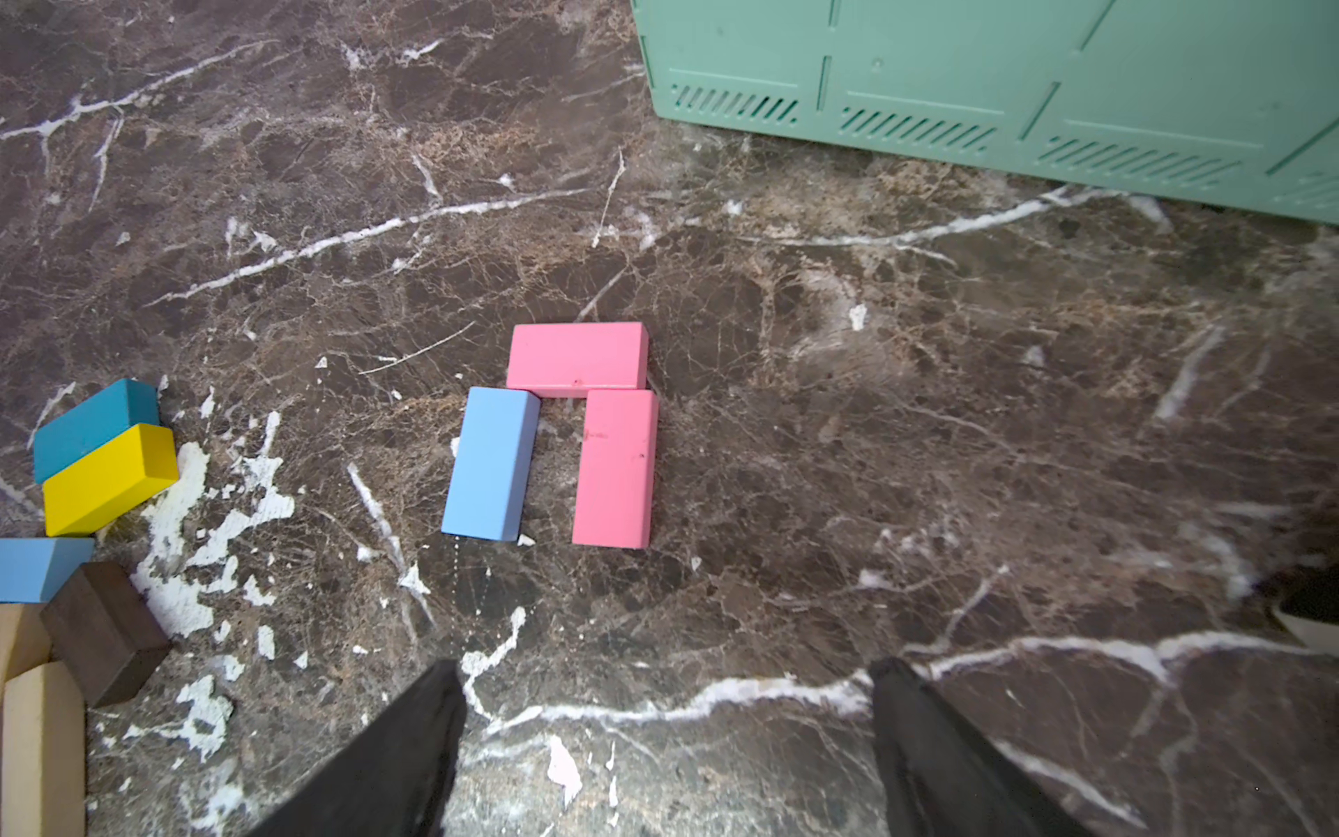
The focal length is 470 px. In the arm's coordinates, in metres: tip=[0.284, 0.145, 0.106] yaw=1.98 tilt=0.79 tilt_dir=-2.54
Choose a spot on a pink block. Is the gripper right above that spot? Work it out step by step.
Pink block: at (621, 413)
Spot straight below the gripper: (712, 635)
Offset right in the image ≈ -0.034 m
Offset up in the image ≈ 0.081 m
Image right, in the arm's axes = (cos(yaw), sin(yaw)) = (cos(1.98), sin(1.98)) = (-0.398, 0.917)
Image up, in the arm's axes = (-sin(yaw), cos(yaw)) = (-0.917, -0.398)
Move = offset right · image right + offset up · image up = -0.034 · (-0.398, 0.917) + 0.081 · (-0.917, -0.398) = (-0.061, -0.063) m
Target = tip + move = (0.284, 0.145) + (-0.061, -0.063) = (0.223, 0.082) m
Distance to move = √((-0.061)² + (-0.063)²) = 0.088 m
Lined up (within 0.02 m)? 0.088 ≥ 0.02, so no
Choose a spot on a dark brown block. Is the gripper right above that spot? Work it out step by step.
Dark brown block: at (109, 640)
Spot straight below the gripper: (712, 635)
Offset right in the image ≈ -0.273 m
Offset up in the image ≈ -0.009 m
Image right, in the arm's axes = (cos(yaw), sin(yaw)) = (cos(1.98), sin(1.98)) = (-0.398, 0.917)
Image up, in the arm's axes = (-sin(yaw), cos(yaw)) = (-0.917, -0.398)
Move = offset right · image right + offset up · image up = -0.273 · (-0.398, 0.917) + (-0.009) · (-0.917, -0.398) = (0.117, -0.247) m
Target = tip + move = (0.284, 0.145) + (0.117, -0.247) = (0.401, -0.102) m
Distance to move = √(0.117² + (-0.247)²) = 0.273 m
Lined up (within 0.02 m)? 0.273 ≥ 0.02, so no
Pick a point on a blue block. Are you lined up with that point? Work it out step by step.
Blue block: at (485, 492)
Spot straight below the gripper: (712, 635)
Offset right in the image ≈ -0.092 m
Offset up in the image ≈ 0.051 m
Image right, in the arm's axes = (cos(yaw), sin(yaw)) = (cos(1.98), sin(1.98)) = (-0.398, 0.917)
Image up, in the arm's axes = (-sin(yaw), cos(yaw)) = (-0.917, -0.398)
Move = offset right · image right + offset up · image up = -0.092 · (-0.398, 0.917) + 0.051 · (-0.917, -0.398) = (-0.010, -0.105) m
Target = tip + move = (0.284, 0.145) + (-0.010, -0.105) = (0.274, 0.040) m
Distance to move = √((-0.010)² + (-0.105)²) = 0.105 m
Lined up (within 0.02 m)? 0.105 ≥ 0.02, so no
